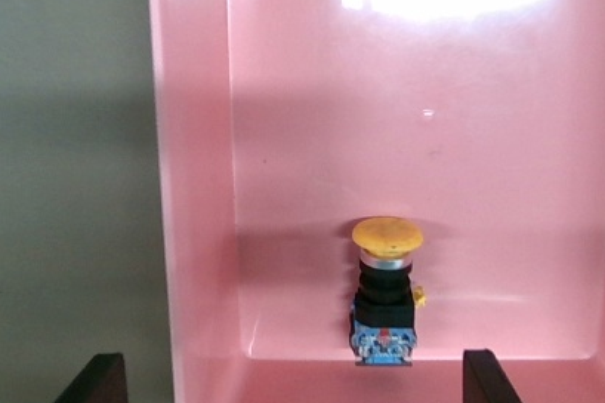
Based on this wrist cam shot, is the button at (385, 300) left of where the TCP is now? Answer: no
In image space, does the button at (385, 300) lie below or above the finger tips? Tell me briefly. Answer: In the photo, the button at (385, 300) is above the finger tips.
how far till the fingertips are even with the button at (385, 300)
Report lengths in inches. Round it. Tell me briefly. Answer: The axial distance from the jaws to the button at (385, 300) is 6 inches.
